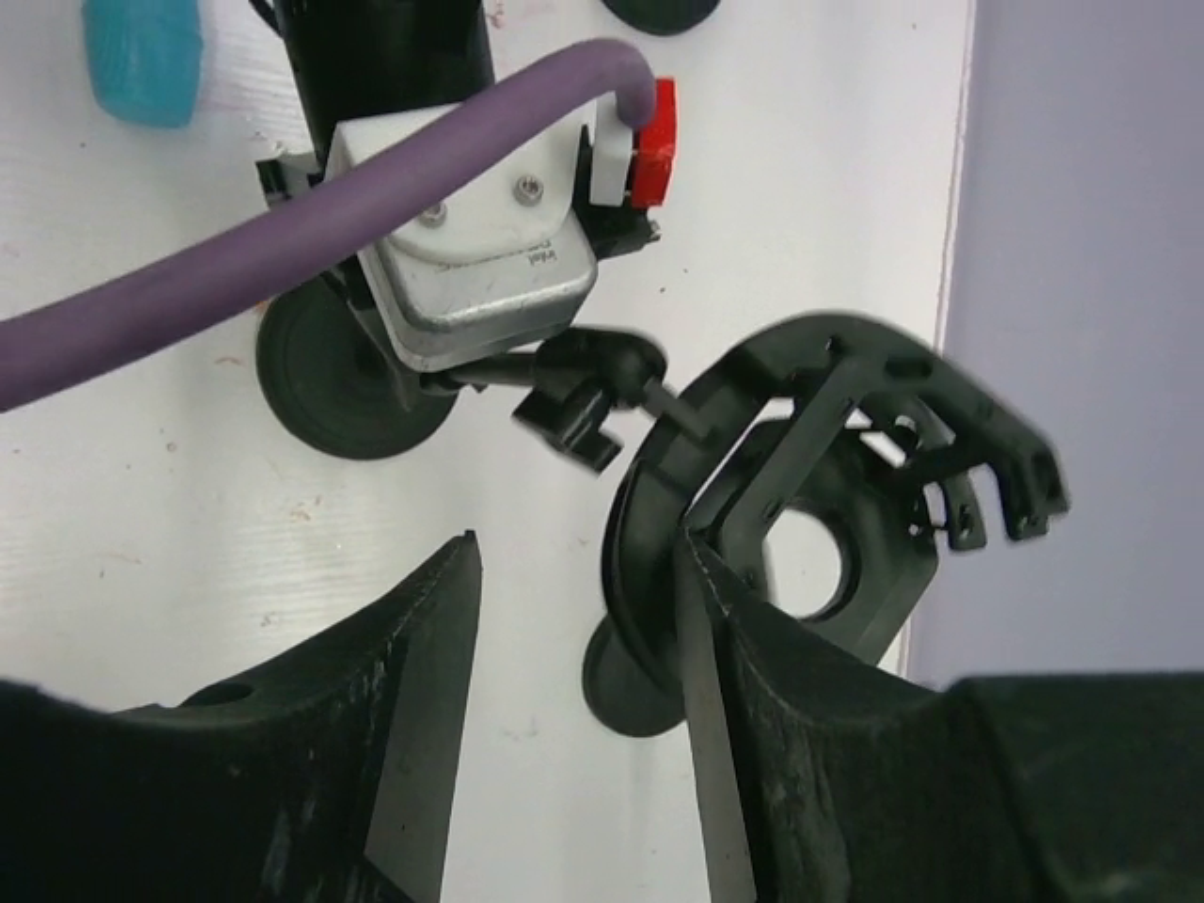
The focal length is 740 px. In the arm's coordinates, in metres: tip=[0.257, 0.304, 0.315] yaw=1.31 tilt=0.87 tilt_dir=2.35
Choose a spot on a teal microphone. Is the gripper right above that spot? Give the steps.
Teal microphone: pixel (143, 46)
Spot straight below the gripper: (316, 426)
Gap right in the image ~ -0.066 m
Gap up in the image ~ 0.172 m
Image right, in the arm's axes = (cos(yaw), sin(yaw)) = (cos(1.31), sin(1.31)) = (0.258, 0.966)
Image up, in the arm's axes = (-sin(yaw), cos(yaw)) = (-0.966, 0.258)
Move = gap right * image right + gap up * image up = -0.066 * (0.258, 0.966) + 0.172 * (-0.966, 0.258) = (-0.183, -0.019) m
New position = tip + move = (0.257, 0.304) + (-0.183, -0.019) = (0.074, 0.285) m
Length of the move = sqrt((-0.183)**2 + (-0.019)**2) = 0.184 m
Lined up (within 0.02 m)? 0.184 >= 0.02, so no
